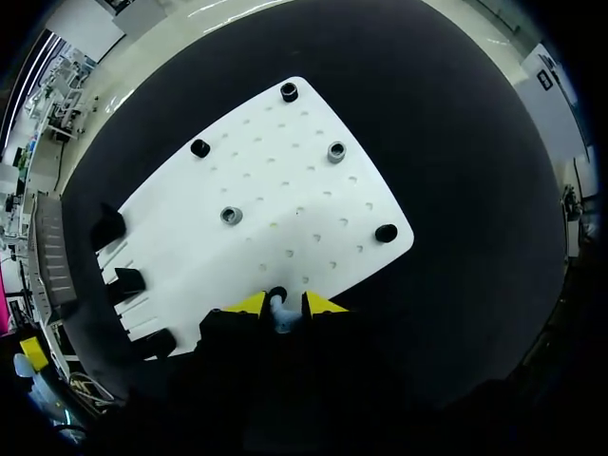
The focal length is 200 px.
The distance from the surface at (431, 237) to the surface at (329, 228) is 7.8 cm.
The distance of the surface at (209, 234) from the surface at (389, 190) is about 13.1 cm.
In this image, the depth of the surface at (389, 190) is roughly 12.6 cm.
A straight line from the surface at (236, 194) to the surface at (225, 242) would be 3.5 cm long.
